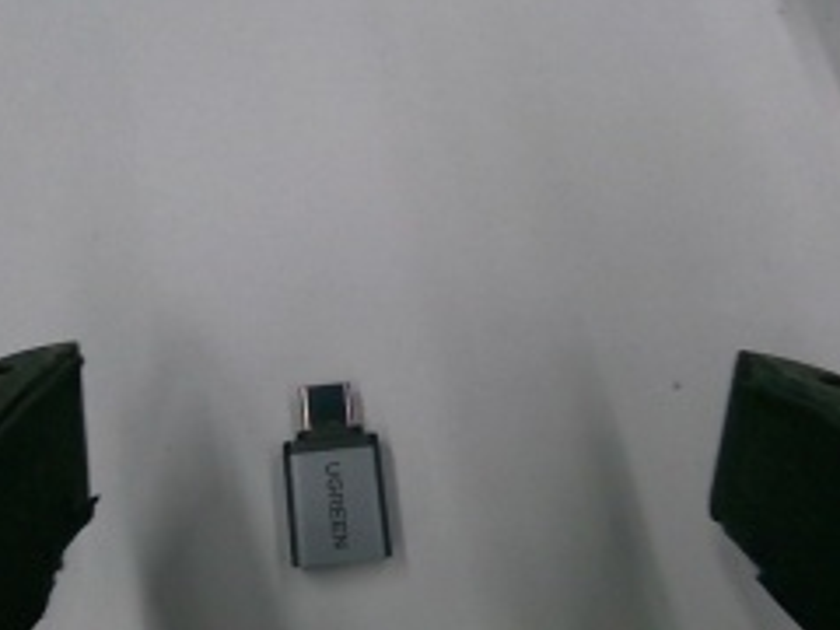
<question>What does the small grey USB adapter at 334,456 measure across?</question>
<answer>13 mm.</answer>
